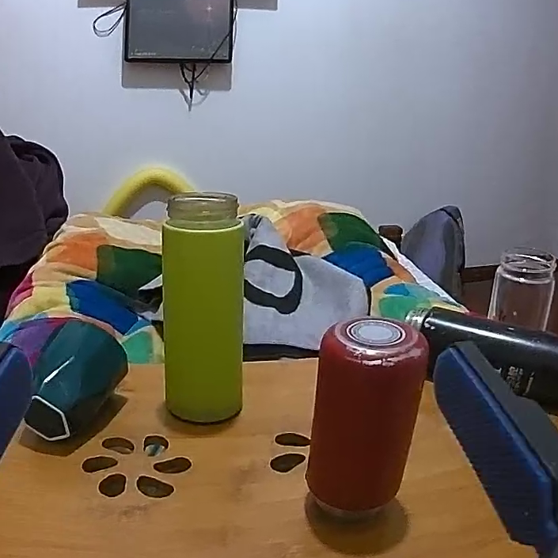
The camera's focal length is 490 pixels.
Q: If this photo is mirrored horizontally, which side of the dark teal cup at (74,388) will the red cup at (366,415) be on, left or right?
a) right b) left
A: b)
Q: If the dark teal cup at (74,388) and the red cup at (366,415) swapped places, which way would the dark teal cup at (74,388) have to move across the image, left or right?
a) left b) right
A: b)
